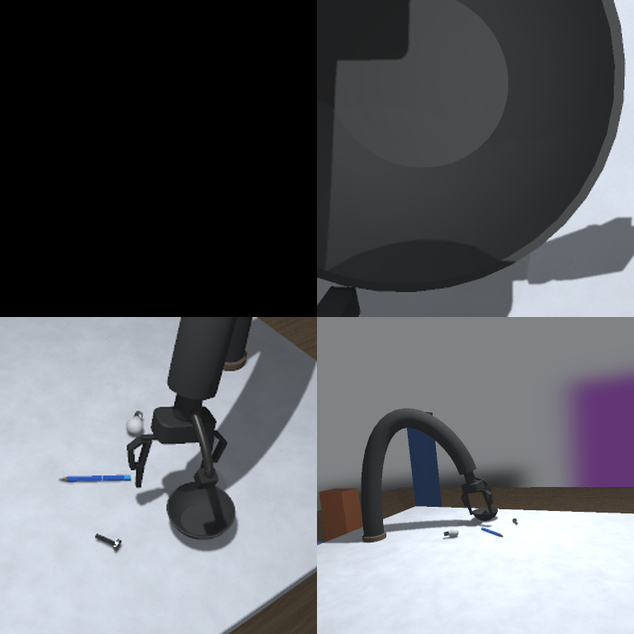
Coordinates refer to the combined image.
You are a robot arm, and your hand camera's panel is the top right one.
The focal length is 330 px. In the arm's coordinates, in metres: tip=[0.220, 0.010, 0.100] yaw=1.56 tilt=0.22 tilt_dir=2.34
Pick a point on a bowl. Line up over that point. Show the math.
Bowl: pixel (403, 88)
Going straight down, the gripper lands at: (513, 234)
Gap right in the image: about -0.043 m
Gap up in the image: about 0.062 m
Image right, in the arm's axes = (cos(yaw), sin(yaw)) = (cos(1.56), sin(1.56)) = (0.011, 1.000)
Image up, in the arm's axes = (-sin(yaw), cos(yaw)) = (-1.000, 0.011)
Move = gap right * image right + gap up * image up = -0.043 * (0.011, 1.000) + 0.062 * (-1.000, 0.011) = (-0.062, -0.042) m
New position = tip + move = (0.220, 0.010) + (-0.062, -0.042) = (0.158, -0.032) m
Distance to move = sqrt((-0.062)^2 + (-0.042)^2) = 0.075 m
Lined up before the move (within 0.02 m)? 0.075 >= 0.02, so no
